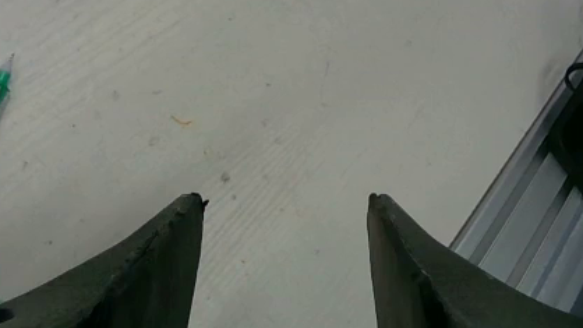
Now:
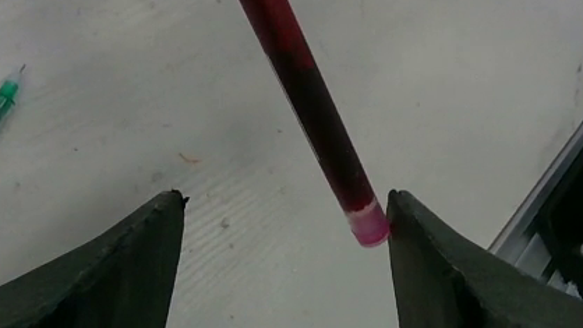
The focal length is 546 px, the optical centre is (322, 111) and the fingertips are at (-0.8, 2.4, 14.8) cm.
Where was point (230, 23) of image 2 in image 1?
out of view
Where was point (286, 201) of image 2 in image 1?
[283, 150]
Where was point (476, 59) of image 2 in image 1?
out of view
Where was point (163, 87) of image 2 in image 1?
[148, 57]
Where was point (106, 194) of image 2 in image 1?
[108, 165]
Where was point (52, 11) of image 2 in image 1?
[32, 1]
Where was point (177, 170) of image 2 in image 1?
[172, 133]
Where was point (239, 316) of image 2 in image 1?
[249, 260]
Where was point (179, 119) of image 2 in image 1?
[167, 85]
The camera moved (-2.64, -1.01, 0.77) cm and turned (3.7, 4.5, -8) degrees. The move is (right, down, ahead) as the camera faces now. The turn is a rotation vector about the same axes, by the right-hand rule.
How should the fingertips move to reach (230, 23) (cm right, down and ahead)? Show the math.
In image 1: out of view, so can't triangulate
Estimated depth ≈ 25.3 cm
Right of the camera = (x - centre x) · depth / focal length = (230 - 322) · 25.3 / 546 = -4.3 cm
Down from the camera = (y - centre y) · depth / focal length = (23 - 111) · 25.3 / 546 = -4.1 cm
From the fingertips = (right, down, depth) - fingertips = (-4.3, -4.1, 25.3) - (-0.8, 2.4, 14.8) = (-3.5, -6.5, 10.5) cm
Between the fingers? no
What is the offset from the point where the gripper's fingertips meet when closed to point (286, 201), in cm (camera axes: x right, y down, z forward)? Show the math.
In image 1: (283, 150)
Lens distortion: small
Corrected for the turn = (283, 150) rotated by (-3.7, -4.5, 8) degrees = (232, 177)
Parallax in x = 232 - 286 = -54 px
Pixels from centre = 232 - 322 = -90 px
Depth = (focal length · move right - pixels from centre · move ahead) / parallax = (546 · (-2.64) - (-90) · 0.77) / (-54) = (-1441.44 - (-69.3)) / (-54) = -1372.14 / (-54) = 25.4 cm
Right of the camera = (x - centre x) · depth / focal length = (286 - 322) · 25.4 / 546 = -1.7 cm
Down from the camera = (y - centre y) · depth / focal length = (201 - 111) · 25.4 / 546 = 4.2 cm
From the fingertips = (right, down, depth) - fingertips = (-1.7, 4.2, 25.4) - (-0.8, 2.4, 14.8) = (-0.9, 1.8, 10.6) cm
Between the fingers? no
